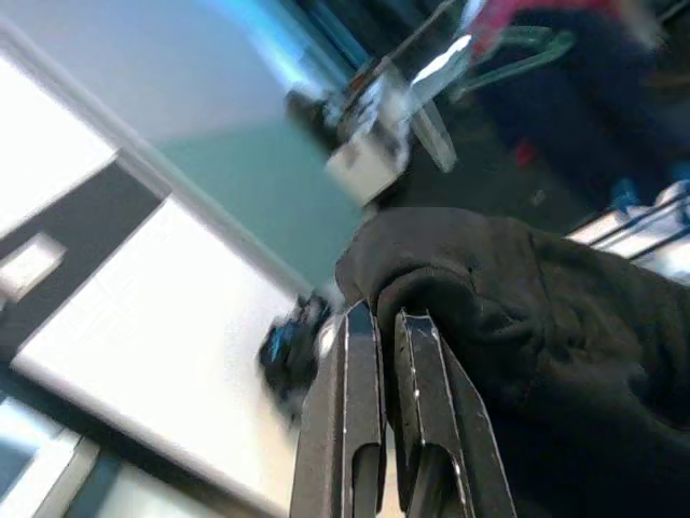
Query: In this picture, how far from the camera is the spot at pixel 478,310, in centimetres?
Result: 9.6 cm, roughly.
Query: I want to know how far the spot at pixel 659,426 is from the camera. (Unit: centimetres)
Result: The depth is 10.3 cm.
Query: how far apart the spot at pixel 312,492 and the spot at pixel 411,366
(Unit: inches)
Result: Roughly 1.0 in in a straight line.
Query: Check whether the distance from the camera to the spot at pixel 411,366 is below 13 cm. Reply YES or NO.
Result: YES.
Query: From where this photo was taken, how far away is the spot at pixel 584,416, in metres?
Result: The camera is 0.100 m from the spot at pixel 584,416.
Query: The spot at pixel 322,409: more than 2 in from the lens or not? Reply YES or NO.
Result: YES.
